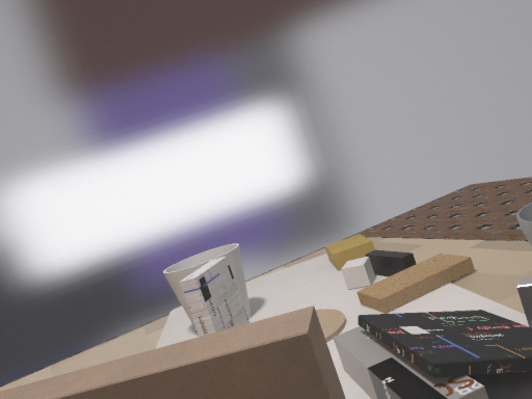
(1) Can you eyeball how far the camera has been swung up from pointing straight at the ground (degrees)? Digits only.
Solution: 87
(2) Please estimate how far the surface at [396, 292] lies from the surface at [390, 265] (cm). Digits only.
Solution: 9
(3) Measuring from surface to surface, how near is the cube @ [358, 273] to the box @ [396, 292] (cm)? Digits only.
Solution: 4
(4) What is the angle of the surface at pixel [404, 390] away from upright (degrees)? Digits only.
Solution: 90
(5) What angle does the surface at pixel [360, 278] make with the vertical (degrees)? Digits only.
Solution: 0
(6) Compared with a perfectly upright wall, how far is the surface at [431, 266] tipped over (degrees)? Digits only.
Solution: 90
